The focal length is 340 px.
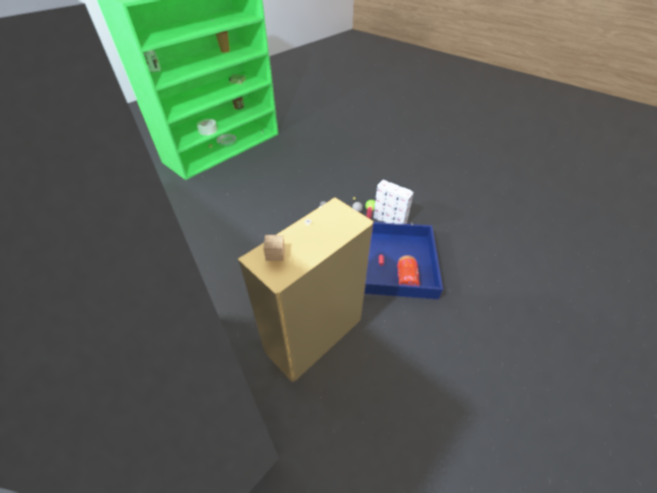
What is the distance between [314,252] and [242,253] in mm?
840

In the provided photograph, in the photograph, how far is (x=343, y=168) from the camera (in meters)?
2.21

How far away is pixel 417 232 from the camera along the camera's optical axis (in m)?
1.77

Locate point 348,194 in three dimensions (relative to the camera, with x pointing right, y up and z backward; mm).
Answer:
(118, 306, -2028)

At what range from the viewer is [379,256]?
1.67 meters

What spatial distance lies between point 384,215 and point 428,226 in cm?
23.7

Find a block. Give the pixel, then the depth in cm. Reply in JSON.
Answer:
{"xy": [274, 248], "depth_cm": 90.2}

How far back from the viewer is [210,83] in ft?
7.30

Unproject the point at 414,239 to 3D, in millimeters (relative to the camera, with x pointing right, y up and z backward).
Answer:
(441, 34, -1766)

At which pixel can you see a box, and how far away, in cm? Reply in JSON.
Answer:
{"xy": [392, 203], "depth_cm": 174.5}

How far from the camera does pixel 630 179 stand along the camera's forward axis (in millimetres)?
2138

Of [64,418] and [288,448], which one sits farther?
[288,448]

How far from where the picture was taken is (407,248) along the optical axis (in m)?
1.73

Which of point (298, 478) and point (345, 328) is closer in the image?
point (298, 478)

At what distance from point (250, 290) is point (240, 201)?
3.541 ft

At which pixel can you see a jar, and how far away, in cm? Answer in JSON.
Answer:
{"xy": [408, 271], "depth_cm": 151.0}

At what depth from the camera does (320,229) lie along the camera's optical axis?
102.2 cm

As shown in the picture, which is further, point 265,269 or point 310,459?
point 310,459

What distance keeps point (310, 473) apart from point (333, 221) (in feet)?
2.58

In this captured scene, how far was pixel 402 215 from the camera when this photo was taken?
5.742 feet
